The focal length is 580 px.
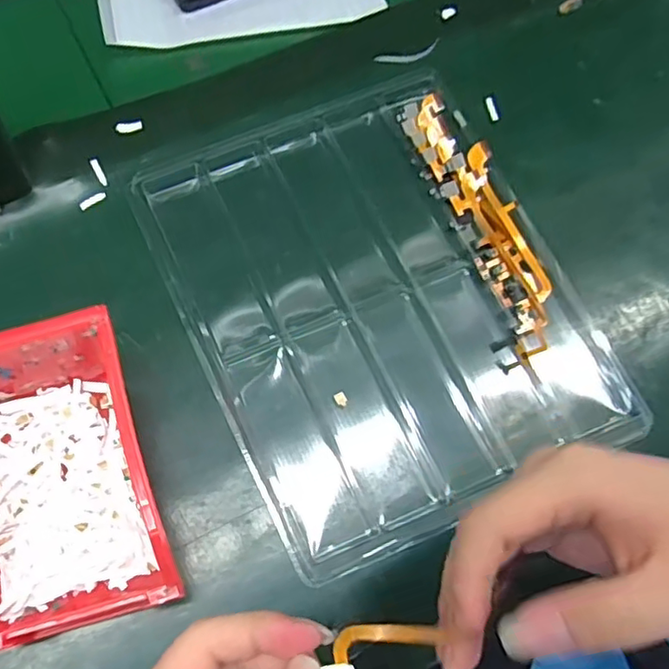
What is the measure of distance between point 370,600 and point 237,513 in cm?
8.6

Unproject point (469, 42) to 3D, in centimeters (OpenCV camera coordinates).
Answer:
(8.6, -19.7, 47.9)

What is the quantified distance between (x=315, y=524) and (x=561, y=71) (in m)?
0.370

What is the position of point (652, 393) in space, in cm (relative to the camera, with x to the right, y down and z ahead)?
(18.4, 4.2, 38.5)

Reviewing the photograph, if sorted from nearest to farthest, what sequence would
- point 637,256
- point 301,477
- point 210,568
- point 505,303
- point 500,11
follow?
point 210,568 → point 301,477 → point 505,303 → point 637,256 → point 500,11

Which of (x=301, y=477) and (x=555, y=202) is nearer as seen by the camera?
(x=301, y=477)

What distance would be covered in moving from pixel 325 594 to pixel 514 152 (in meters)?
0.320

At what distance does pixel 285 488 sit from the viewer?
1.028ft

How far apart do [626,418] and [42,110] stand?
1.374 feet

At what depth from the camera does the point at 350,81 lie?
1.435 ft

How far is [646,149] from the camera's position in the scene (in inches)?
18.34

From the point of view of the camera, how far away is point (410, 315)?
369mm

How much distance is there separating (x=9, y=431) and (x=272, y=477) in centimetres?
15.0

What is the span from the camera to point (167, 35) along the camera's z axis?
43.7 cm

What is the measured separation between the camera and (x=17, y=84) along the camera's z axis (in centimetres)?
39.8

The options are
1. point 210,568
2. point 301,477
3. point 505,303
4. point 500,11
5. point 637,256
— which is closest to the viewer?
point 210,568

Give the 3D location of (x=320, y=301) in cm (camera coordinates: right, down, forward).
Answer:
(-1.2, -1.6, 36.3)

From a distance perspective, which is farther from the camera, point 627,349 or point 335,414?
point 627,349

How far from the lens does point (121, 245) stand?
1.190 ft

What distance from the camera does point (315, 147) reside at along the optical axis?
0.415 m

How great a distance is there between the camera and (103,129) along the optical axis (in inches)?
15.13

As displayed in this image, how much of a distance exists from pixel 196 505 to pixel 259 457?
0.045 metres

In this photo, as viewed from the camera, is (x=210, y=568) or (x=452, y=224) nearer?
(x=210, y=568)
